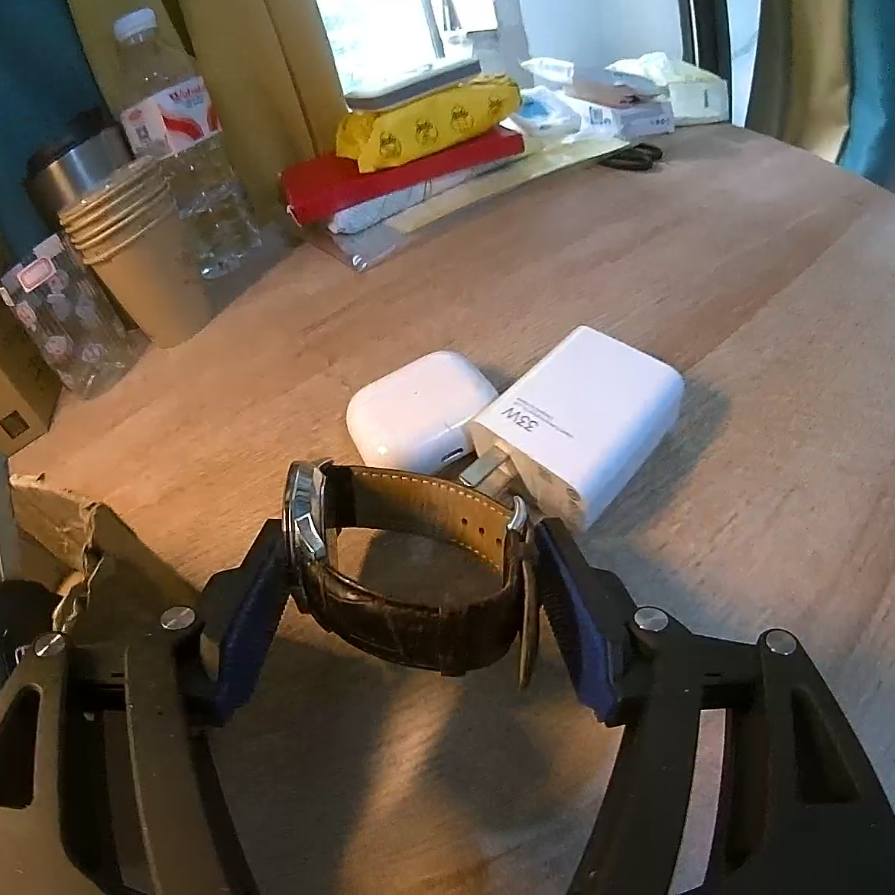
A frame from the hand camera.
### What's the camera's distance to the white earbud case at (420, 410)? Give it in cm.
15.9 centimeters

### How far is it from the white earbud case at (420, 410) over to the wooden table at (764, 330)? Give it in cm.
15.8 centimeters

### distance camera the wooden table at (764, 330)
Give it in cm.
16.6 centimeters

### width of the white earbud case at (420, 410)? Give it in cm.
5.2 centimeters

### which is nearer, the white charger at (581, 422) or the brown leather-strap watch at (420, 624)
the brown leather-strap watch

